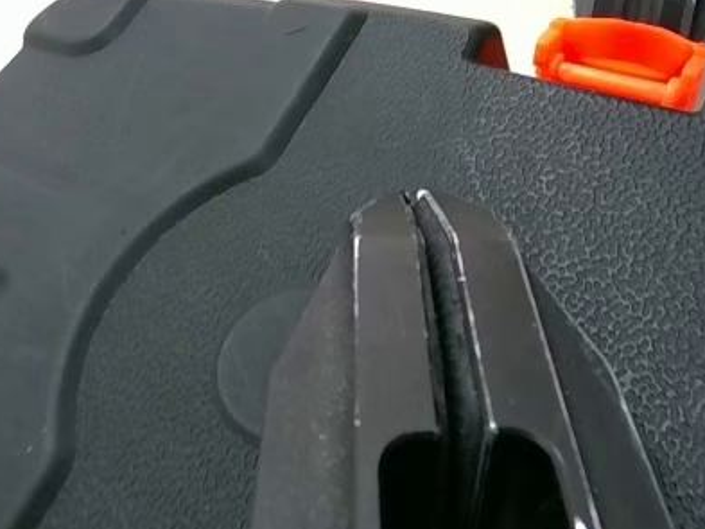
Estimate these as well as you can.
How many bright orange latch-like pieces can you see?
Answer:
There is one, near the top right corner.
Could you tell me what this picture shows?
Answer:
It is a close-up of a dark gripper in front of a black, pebbly-textured plastic case with smooth raised areas and a bright orange piece at its edge.
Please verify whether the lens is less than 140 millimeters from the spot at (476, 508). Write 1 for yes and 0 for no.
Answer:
1
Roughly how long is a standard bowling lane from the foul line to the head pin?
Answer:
About 18 metres (60 feet).
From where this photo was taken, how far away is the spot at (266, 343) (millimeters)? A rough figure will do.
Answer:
96
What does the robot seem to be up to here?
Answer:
The gripper seems to be hovering over or moving near a dark case, with its jaws nearly closed.
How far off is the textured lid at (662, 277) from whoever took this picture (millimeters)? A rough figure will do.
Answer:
93
